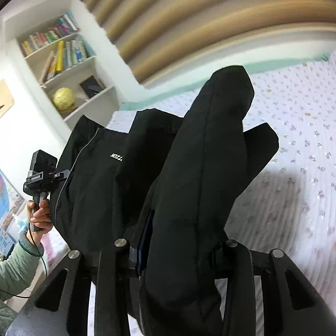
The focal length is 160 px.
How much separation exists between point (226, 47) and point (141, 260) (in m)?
0.808

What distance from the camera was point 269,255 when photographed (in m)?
0.060

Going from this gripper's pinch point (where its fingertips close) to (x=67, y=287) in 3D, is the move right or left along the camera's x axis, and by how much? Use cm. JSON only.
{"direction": "left", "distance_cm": 4.7}

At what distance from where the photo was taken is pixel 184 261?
0.200ft

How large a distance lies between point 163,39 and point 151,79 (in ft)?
0.989

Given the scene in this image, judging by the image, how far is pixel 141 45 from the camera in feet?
2.300

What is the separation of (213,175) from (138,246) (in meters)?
0.053

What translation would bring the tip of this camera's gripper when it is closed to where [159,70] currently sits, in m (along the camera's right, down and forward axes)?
(-0.065, -0.623, 0.689)

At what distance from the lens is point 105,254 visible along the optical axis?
0.067 metres

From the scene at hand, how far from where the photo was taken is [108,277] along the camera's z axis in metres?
0.051

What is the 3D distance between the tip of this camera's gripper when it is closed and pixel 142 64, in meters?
0.984

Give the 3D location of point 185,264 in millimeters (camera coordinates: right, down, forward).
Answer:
(7, 42, 60)

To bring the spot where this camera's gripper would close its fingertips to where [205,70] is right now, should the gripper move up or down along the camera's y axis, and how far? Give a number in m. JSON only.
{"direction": "up", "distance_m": 0.543}

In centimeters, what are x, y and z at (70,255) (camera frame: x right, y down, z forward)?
(-5.1, 4.5, 6.2)

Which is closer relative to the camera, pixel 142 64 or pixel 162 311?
pixel 162 311

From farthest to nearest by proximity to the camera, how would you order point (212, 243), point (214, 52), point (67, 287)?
point (214, 52) → point (212, 243) → point (67, 287)

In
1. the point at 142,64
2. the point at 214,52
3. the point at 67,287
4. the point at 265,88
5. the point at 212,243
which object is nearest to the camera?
the point at 67,287

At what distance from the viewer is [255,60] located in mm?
499

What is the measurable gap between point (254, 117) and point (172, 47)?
2.064 ft

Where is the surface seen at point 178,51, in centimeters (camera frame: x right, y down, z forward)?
(4.6, -60.4, 66.3)

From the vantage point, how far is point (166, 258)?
63mm

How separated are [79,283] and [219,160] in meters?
0.095

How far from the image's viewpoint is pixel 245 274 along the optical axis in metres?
0.049

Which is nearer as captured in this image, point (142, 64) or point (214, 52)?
point (214, 52)

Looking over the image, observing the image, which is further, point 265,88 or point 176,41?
point 176,41

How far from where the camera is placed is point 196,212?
7.4 centimetres
